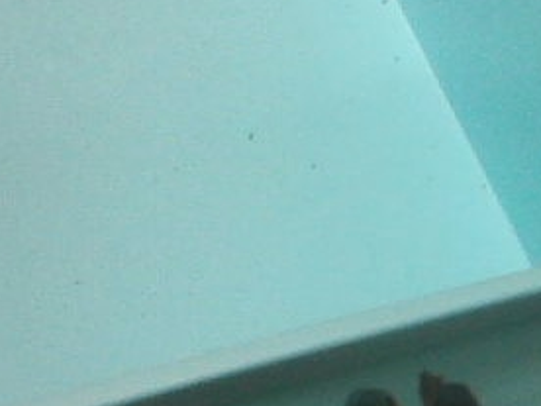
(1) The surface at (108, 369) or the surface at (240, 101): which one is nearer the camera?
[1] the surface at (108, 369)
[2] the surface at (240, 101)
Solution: [1]
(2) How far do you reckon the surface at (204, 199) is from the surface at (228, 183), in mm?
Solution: 8mm
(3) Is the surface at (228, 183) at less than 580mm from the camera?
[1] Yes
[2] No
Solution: [1]
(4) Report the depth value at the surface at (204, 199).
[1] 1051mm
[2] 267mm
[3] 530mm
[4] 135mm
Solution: [2]
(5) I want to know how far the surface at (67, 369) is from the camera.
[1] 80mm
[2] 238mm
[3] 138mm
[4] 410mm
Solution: [2]
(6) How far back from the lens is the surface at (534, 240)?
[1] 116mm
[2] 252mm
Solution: [2]
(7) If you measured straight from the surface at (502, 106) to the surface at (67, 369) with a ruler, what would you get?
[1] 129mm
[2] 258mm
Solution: [1]
